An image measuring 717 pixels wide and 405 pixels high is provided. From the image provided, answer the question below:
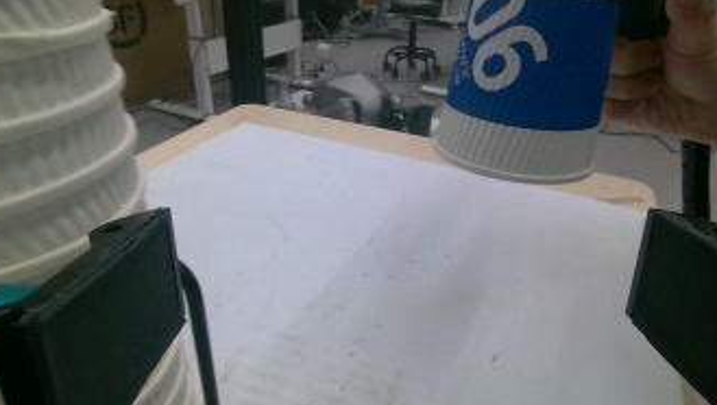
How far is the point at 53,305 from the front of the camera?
2.38 inches

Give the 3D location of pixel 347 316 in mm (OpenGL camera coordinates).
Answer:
(-8, -82, -335)

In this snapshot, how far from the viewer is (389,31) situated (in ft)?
12.420

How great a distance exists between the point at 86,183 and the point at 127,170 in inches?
0.66

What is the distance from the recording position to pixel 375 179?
20.65 inches

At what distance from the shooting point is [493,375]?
29.4cm

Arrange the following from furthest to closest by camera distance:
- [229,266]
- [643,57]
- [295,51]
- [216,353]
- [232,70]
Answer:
[295,51]
[232,70]
[229,266]
[216,353]
[643,57]

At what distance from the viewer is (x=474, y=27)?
0.662 feet

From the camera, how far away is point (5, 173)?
0.093 meters

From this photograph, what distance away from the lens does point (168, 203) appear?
18.26 inches

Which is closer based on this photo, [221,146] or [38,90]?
[38,90]

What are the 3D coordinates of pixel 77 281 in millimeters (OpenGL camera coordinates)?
(-39, -11, -66)

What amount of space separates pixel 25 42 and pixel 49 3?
1.0cm

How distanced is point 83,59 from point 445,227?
37.3 cm

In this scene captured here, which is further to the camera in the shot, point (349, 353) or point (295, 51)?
point (295, 51)

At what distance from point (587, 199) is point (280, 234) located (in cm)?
33.2

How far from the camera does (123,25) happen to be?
231.7 centimetres
